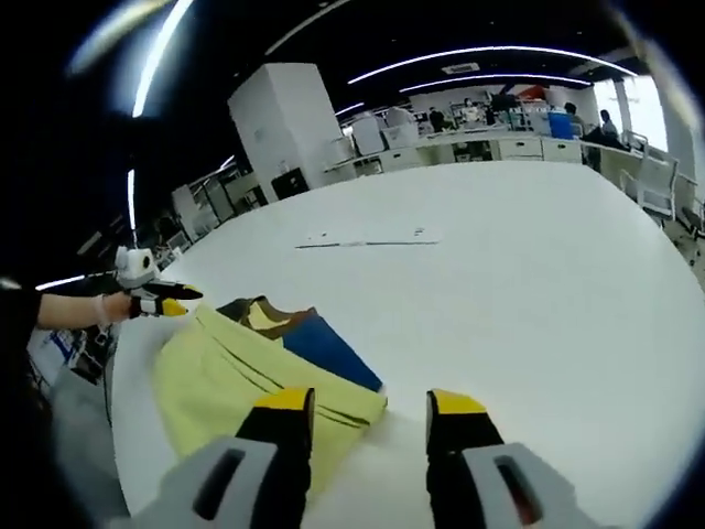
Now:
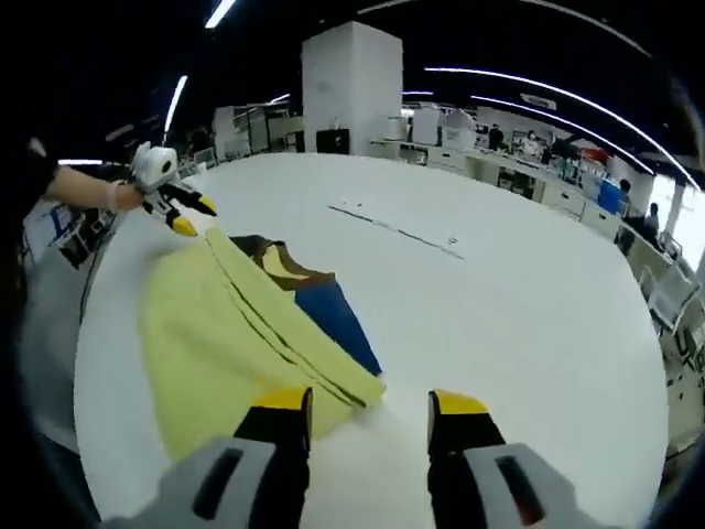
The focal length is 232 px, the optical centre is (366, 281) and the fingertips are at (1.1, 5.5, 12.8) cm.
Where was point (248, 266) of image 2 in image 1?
[237, 330]
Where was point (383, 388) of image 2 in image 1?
[385, 400]
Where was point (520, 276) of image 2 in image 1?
[500, 235]
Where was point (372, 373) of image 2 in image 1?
[371, 389]
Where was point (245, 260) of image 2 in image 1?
[233, 326]
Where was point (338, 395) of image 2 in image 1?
[341, 420]
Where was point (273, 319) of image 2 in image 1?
[269, 369]
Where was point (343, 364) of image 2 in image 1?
[340, 390]
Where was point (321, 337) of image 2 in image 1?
[314, 372]
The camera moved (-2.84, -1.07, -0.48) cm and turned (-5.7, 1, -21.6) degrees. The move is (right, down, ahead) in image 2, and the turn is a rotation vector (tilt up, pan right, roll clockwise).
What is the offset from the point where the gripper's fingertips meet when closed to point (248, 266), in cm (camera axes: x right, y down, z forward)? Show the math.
Match in image 1: (237, 330)
Lens distortion: too large to triangulate
Estimated depth ≈ 26.4 cm
Right of the camera ≈ -14.8 cm
Down from the camera ≈ -2.0 cm
Offset = (right, down, depth) − fingertips = (-14.8, -2.0, 26.4) − (1.1, 5.5, 12.8) = (-15.9, -7.5, 13.6) cm
Between the fingers? no
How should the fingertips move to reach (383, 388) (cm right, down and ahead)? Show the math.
Match in image 1: (385, 400)
Lens distortion: too large to triangulate
Estimated depth ≈ 14.8 cm
Right of the camera ≈ 1.2 cm
Down from the camera ≈ 7.4 cm
Offset = (right, down, depth) − fingertips = (1.2, 7.4, 14.8) − (1.1, 5.5, 12.8) = (0.1, 1.9, 2.0) cm
Between the fingers? no
